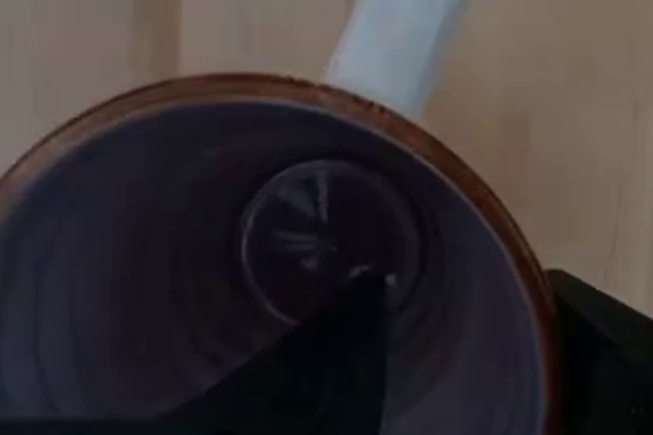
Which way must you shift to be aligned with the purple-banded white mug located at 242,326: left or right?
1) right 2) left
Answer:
2
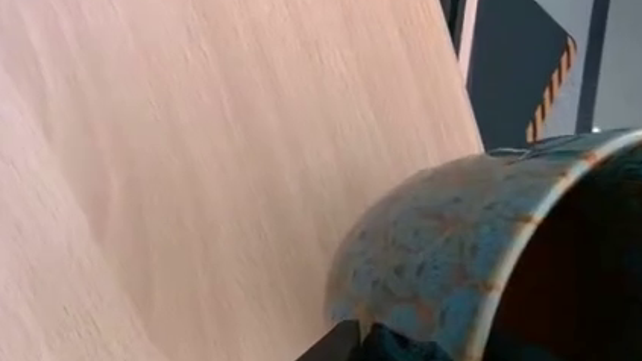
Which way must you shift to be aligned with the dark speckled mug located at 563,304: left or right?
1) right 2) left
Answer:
1
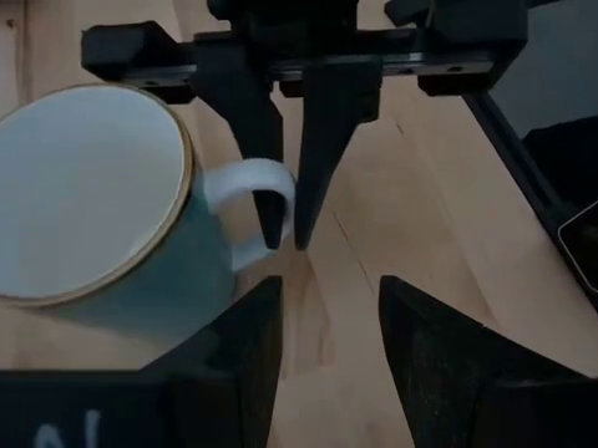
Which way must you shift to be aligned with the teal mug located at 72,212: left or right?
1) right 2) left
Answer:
2
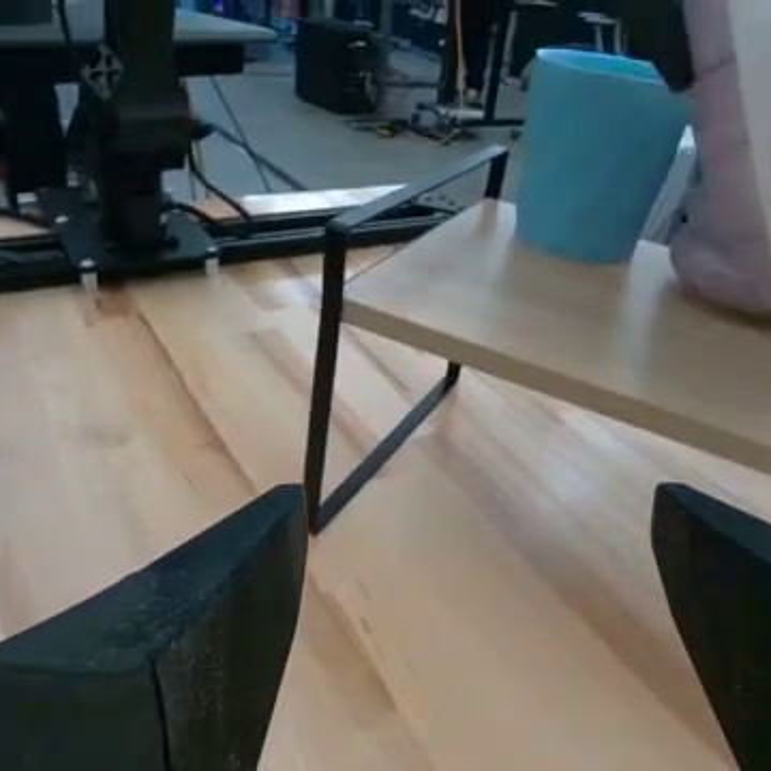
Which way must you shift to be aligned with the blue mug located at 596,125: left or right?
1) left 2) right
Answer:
2
